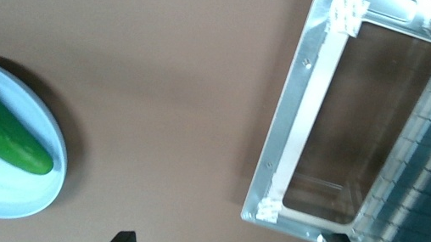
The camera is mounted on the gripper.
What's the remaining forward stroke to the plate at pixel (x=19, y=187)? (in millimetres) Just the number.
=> 273
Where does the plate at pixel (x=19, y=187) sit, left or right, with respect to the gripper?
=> left
